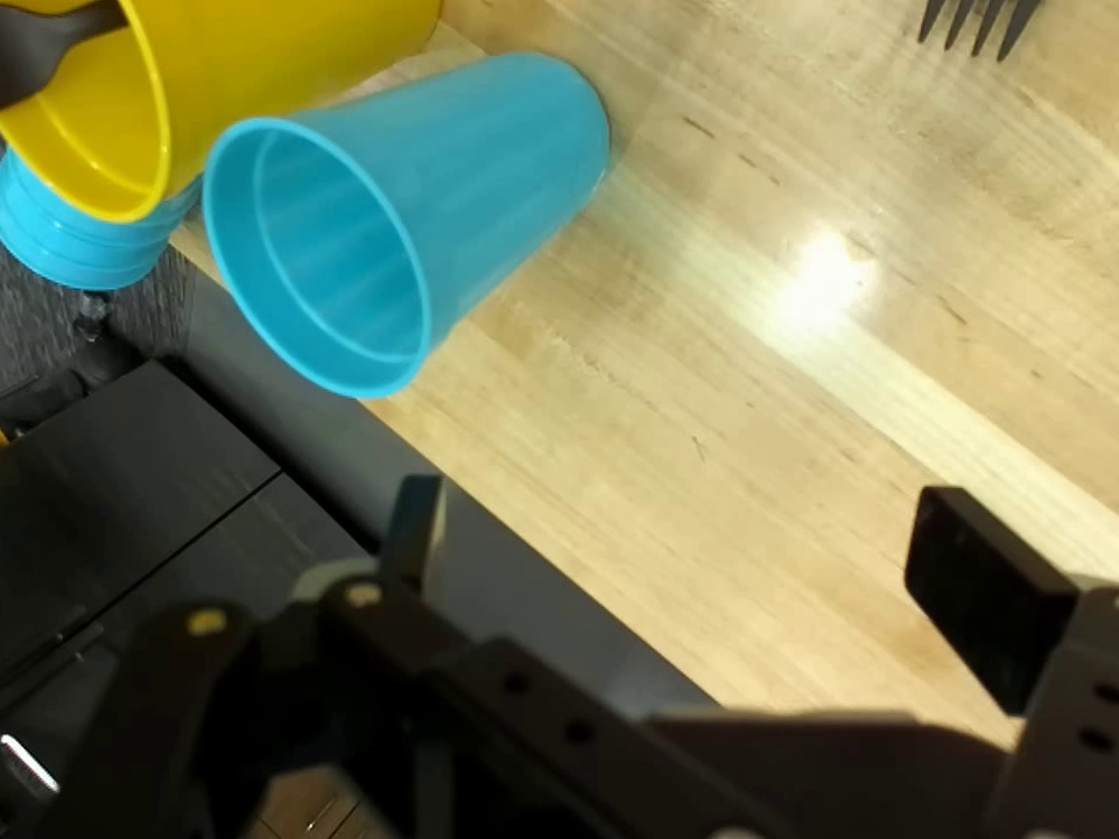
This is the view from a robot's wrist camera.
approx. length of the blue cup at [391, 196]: 116 millimeters
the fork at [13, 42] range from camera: 235 millimeters
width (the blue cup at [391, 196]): 63 millimeters
